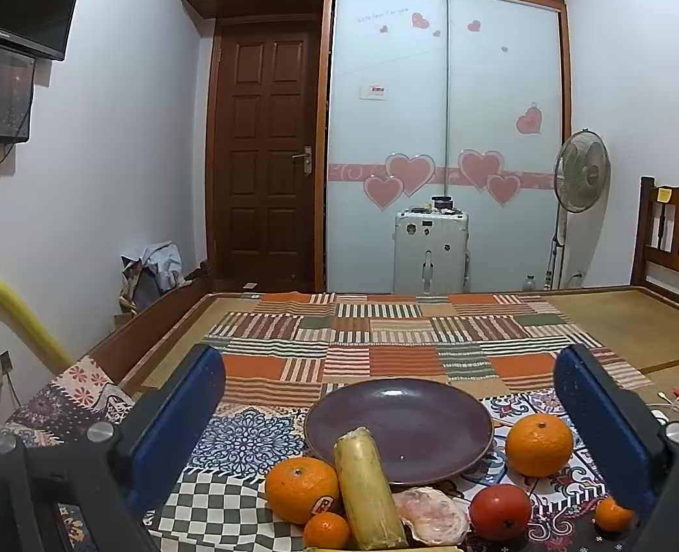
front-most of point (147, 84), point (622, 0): Point (622, 0).
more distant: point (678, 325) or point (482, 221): Point (482, 221).
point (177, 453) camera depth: 9.0 cm.
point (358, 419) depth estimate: 42.3 cm.
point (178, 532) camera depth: 26.3 cm.
